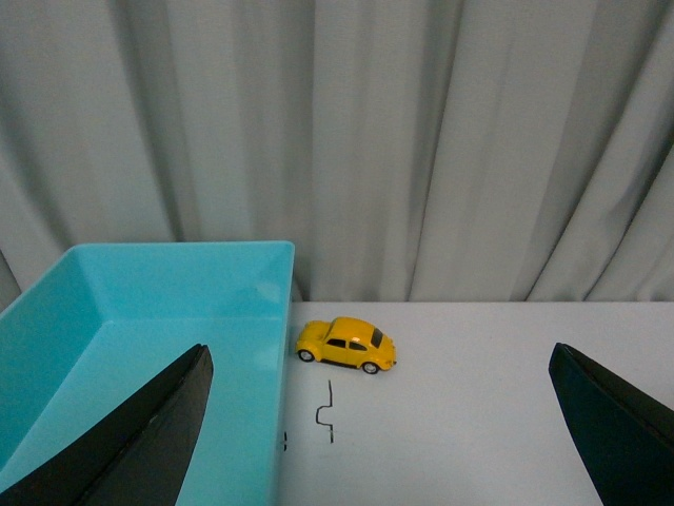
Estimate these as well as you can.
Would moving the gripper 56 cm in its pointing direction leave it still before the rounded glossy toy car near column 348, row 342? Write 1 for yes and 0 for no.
0
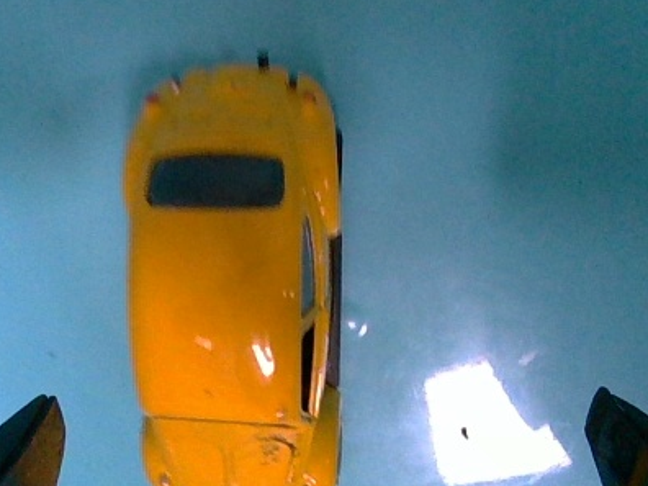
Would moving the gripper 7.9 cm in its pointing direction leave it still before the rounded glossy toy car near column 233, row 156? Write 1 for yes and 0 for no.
0
